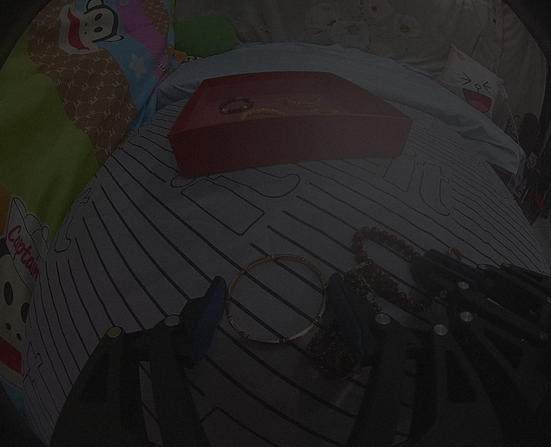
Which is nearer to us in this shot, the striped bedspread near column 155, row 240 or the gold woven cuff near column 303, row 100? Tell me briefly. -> The striped bedspread, it seems.
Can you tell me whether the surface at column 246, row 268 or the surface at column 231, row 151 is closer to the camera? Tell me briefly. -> The surface at column 246, row 268 is nearer the lens.
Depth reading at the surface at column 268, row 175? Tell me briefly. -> 18.6 centimeters.
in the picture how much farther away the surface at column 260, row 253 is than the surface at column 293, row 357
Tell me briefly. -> The surface at column 260, row 253 sits 4.1 centimeters further back.
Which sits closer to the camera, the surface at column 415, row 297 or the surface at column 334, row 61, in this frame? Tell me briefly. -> The surface at column 415, row 297, it seems.
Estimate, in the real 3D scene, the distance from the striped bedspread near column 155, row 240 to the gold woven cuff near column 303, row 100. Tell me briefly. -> The distance is about 31.7 centimeters.
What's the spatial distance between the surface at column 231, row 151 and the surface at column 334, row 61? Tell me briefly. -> Somewhere around 62.0 centimeters.
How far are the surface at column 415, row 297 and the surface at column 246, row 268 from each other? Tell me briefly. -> About 11.6 centimeters apart.
